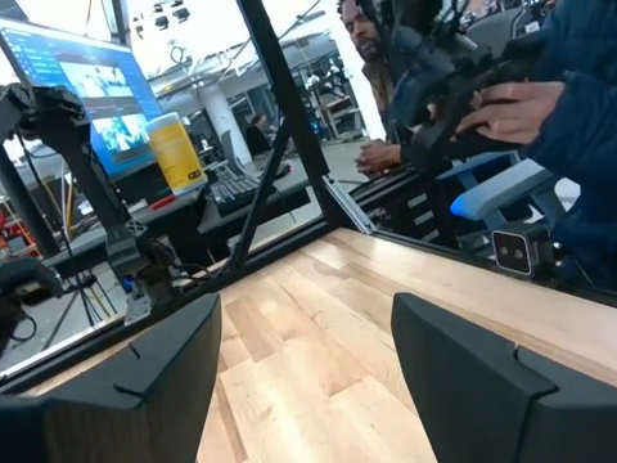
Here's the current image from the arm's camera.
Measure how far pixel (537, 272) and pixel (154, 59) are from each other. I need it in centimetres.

413.7

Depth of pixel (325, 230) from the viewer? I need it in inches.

32.8

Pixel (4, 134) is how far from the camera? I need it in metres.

0.498

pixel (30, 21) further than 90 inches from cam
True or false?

False

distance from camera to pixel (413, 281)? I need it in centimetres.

52.6

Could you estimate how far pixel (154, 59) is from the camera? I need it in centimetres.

381.7

